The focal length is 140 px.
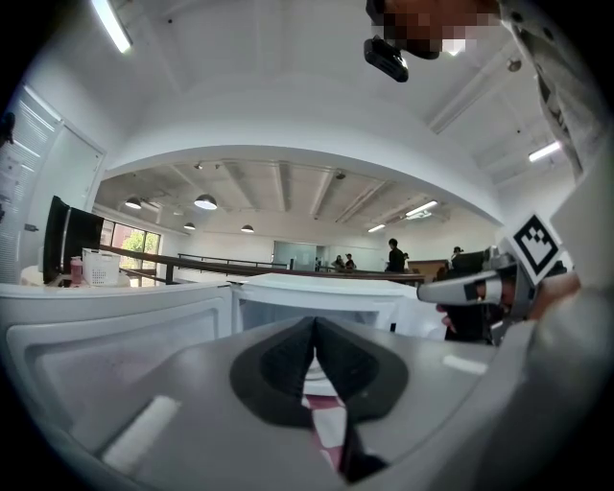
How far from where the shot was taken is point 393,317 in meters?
0.228

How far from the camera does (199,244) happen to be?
15.487ft

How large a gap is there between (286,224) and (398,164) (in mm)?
4475

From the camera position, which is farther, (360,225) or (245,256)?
(360,225)

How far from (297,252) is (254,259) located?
1616 millimetres

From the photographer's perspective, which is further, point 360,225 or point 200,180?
point 360,225

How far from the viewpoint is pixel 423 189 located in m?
1.543

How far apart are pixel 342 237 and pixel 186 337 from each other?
5714mm

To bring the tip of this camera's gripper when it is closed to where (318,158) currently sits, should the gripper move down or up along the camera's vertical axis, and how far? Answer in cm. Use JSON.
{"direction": "up", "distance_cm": 92.8}

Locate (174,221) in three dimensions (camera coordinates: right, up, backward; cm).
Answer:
(-511.9, 90.1, -433.4)

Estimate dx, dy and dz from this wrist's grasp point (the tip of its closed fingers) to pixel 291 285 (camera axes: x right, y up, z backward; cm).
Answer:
(-4.3, -3.0, -17.9)

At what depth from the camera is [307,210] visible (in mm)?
5546

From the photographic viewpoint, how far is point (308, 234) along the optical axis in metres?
5.503

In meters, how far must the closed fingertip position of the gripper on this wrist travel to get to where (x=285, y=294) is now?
0.169

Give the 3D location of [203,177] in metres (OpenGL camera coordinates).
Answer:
(-3.157, 2.025, -3.605)

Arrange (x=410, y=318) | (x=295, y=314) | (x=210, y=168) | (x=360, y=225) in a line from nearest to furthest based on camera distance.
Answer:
(x=410, y=318), (x=295, y=314), (x=210, y=168), (x=360, y=225)

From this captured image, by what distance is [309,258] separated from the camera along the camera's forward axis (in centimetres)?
548.2

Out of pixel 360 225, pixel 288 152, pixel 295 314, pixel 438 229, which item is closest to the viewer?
pixel 295 314

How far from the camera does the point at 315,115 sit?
4.280ft

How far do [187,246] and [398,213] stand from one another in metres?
7.871

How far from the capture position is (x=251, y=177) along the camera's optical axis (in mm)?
4074

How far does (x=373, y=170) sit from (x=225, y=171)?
368.8cm

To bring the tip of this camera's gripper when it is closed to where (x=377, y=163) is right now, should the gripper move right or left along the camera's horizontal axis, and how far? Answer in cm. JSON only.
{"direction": "right", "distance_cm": 71.8}

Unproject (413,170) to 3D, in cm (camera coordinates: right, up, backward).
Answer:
(125.8, 88.8, -138.8)

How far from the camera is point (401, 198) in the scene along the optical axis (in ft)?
13.382

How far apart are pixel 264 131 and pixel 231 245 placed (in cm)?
458.0

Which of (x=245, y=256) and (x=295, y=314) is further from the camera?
(x=245, y=256)
